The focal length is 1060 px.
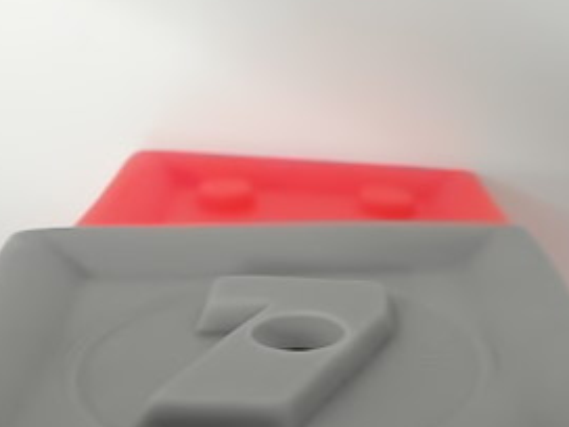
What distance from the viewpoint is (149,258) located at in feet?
0.36

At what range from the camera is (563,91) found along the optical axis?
0.16 metres

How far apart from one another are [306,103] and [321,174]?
12mm

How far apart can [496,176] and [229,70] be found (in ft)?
0.14

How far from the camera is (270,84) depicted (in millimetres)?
160

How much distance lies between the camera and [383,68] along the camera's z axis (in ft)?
0.52

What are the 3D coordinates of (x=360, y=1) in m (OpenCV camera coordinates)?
(0.011, -0.031, 0.156)

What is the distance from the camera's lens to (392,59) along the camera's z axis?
158mm

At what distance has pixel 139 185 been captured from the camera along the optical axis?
149 mm

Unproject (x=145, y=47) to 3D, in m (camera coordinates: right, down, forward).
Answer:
(-0.021, -0.025, 0.159)

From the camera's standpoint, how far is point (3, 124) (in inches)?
6.38

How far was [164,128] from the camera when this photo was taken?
0.16m

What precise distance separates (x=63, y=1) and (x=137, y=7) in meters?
0.01

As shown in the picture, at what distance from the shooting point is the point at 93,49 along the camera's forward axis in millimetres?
159

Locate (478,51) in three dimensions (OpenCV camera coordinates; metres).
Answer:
(0.029, -0.024, 0.158)
